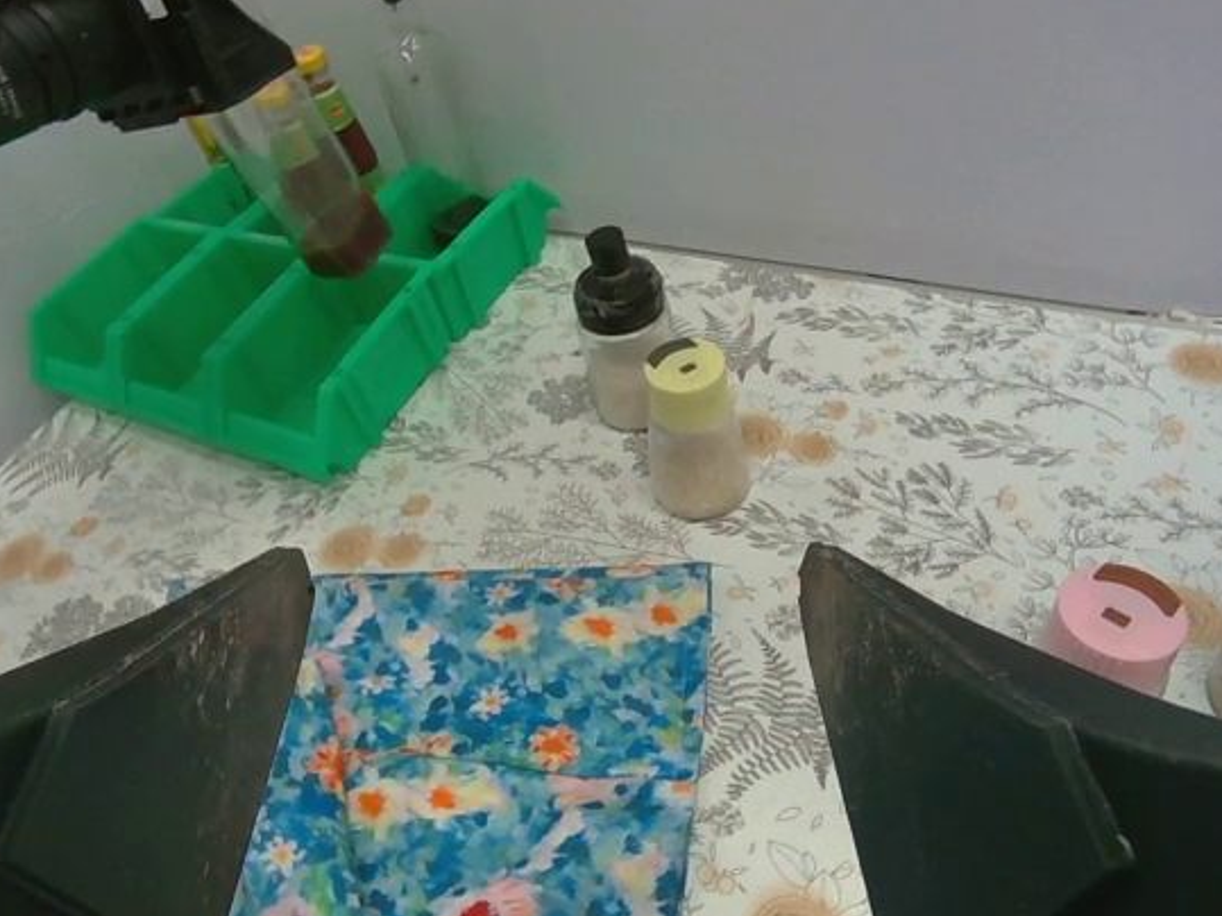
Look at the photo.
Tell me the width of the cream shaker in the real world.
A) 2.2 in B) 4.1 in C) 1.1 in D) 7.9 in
A) 2.2 in
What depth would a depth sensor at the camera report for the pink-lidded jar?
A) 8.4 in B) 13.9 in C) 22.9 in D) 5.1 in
B) 13.9 in
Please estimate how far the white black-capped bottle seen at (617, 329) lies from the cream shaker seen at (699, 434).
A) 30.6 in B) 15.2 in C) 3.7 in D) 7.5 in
C) 3.7 in
